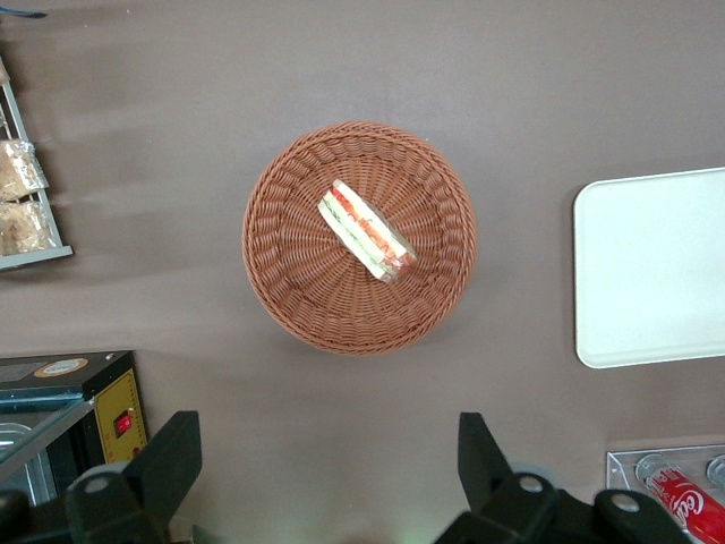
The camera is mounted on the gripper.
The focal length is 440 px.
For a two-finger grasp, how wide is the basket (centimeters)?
28.9
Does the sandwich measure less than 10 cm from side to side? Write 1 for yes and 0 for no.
1
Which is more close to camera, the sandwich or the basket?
sandwich
